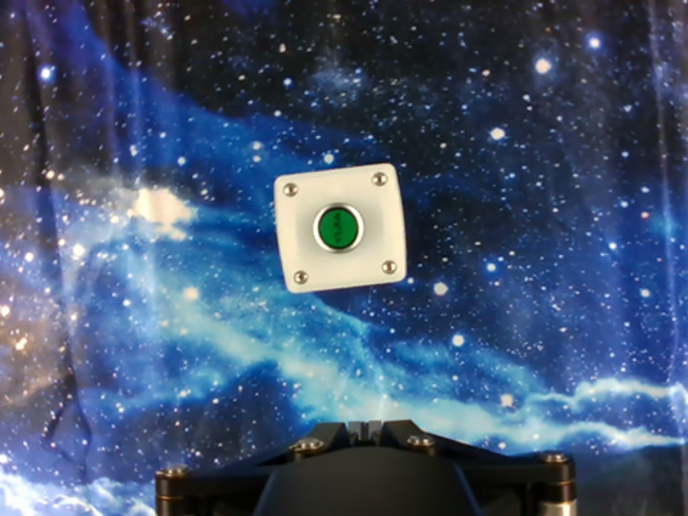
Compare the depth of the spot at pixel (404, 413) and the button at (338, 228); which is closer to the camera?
The button at (338, 228).
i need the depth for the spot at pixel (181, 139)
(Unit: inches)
Approx. 17.7 in.
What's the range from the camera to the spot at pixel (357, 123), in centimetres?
Approx. 44.3 cm.
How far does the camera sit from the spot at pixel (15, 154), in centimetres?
Approx. 45.9 cm.
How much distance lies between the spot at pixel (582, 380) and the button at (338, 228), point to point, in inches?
Approx. 8.2 in.
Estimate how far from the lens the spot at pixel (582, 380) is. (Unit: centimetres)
Approx. 43.8 cm.
